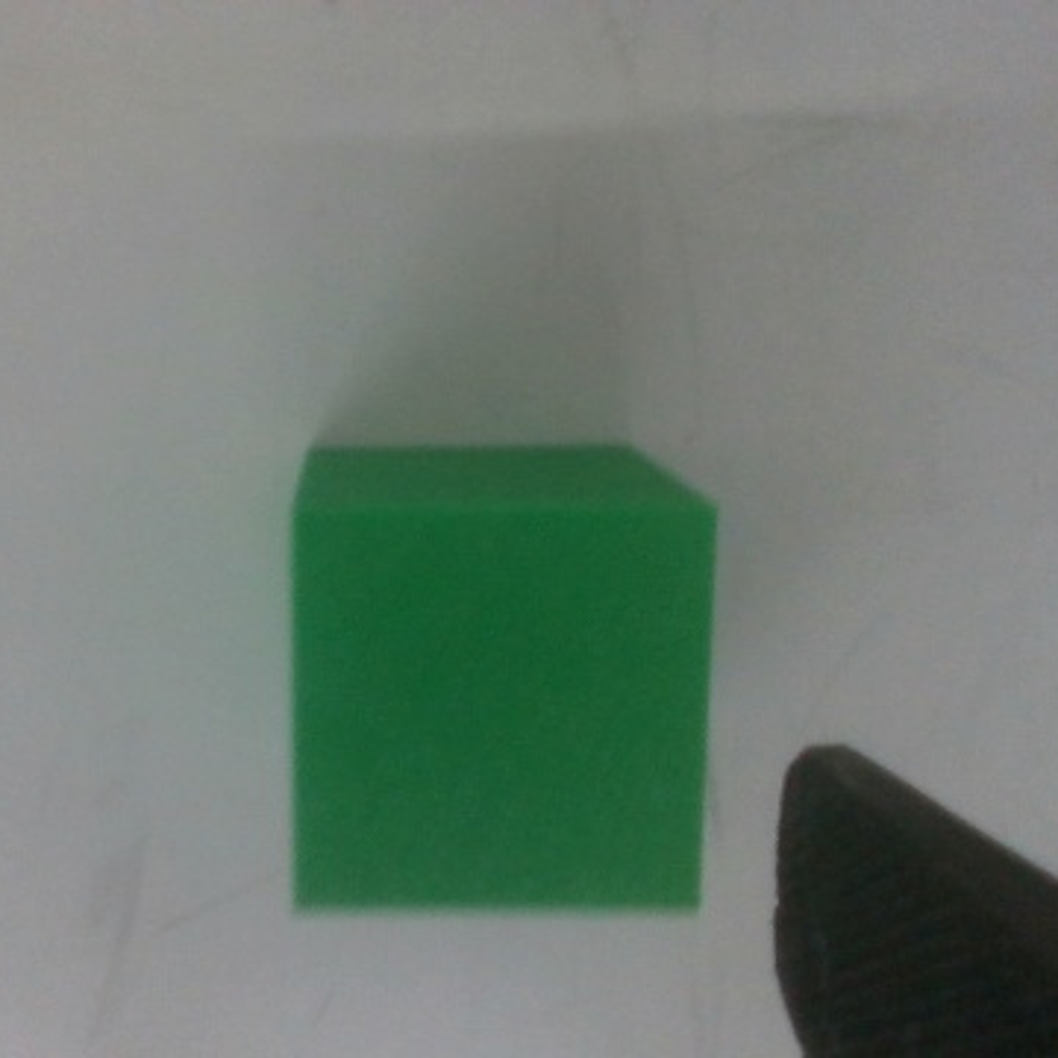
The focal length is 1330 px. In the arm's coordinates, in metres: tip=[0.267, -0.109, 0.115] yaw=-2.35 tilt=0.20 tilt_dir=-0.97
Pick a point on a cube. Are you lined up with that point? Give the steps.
Cube: at (498, 677)
Going straight down, the gripper lands at: (363, 741)
Error right in the picture ≈ 0.016 m
Error up in the picture ≈ 0.008 m
Picture right, in the arm's axes = (cos(yaw), sin(yaw)) = (cos(-2.35), sin(-2.35)) = (-0.703, -0.711)
Picture up, in the arm's axes = (-sin(yaw), cos(yaw)) = (0.711, -0.703)
Move = error right × picture right + error up × picture up = 0.016 × (-0.703, -0.711) + 0.008 × (0.711, -0.703) = (-0.006, -0.017) m
Goal = tip + move = (0.267, -0.109) + (-0.006, -0.017) = (0.261, -0.126) m
Distance to move = √((-0.006)² + (-0.017)²) = 0.018 m
Lined up (within 0.02 m)? 0.018 < 0.02, so yes
